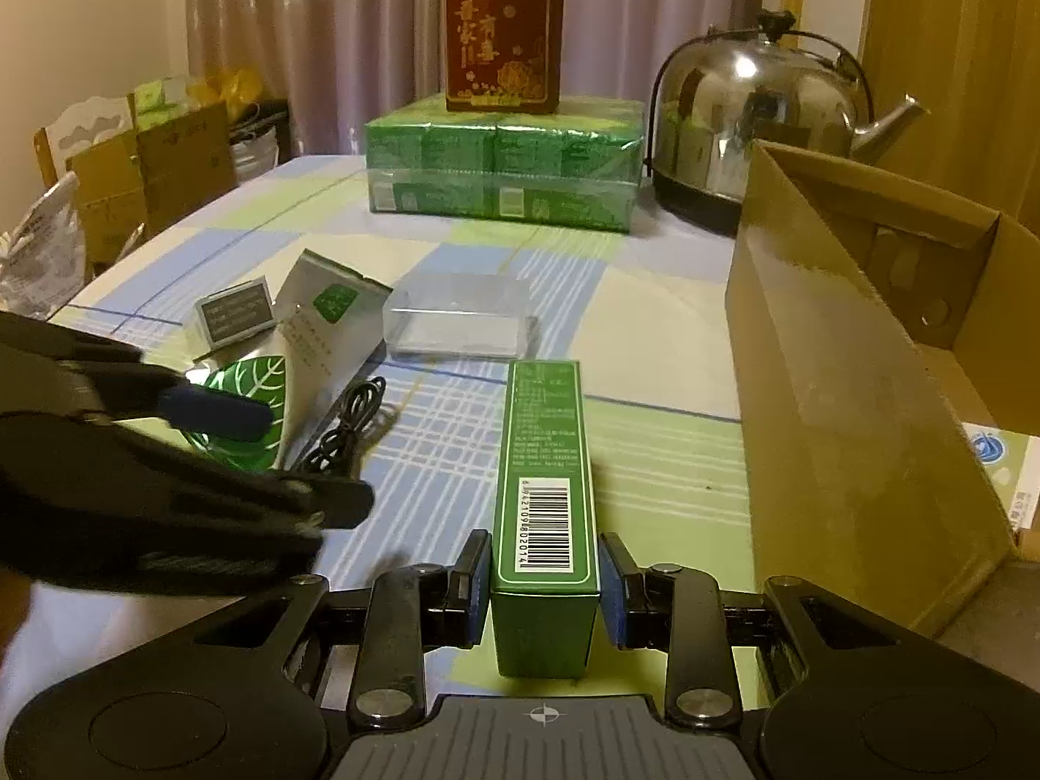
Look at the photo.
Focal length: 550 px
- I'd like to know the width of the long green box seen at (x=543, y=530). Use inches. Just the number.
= 1.0
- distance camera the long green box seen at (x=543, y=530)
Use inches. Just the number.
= 5.5
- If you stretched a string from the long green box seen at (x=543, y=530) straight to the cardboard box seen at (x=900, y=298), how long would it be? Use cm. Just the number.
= 35.7
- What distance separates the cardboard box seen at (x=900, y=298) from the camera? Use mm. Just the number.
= 341
